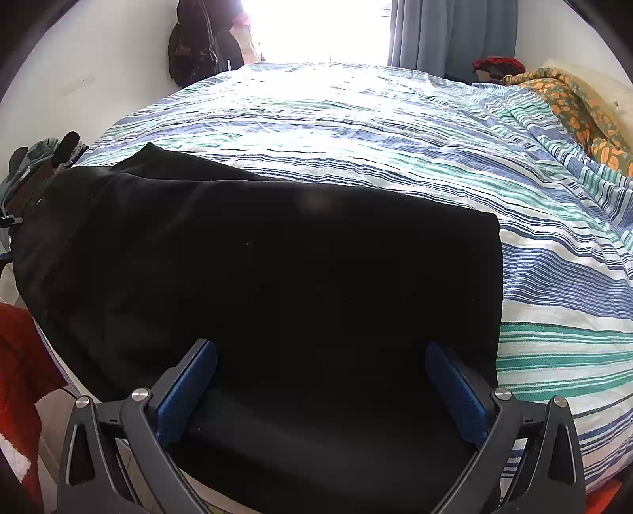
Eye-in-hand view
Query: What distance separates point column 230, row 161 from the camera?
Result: 222mm
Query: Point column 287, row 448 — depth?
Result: 77mm
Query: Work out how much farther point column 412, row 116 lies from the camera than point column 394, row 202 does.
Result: 229mm
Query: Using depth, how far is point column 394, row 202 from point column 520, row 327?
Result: 103mm
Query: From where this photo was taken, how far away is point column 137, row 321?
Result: 102mm
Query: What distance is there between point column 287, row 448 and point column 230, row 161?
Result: 245mm
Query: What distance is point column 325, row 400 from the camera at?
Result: 92mm
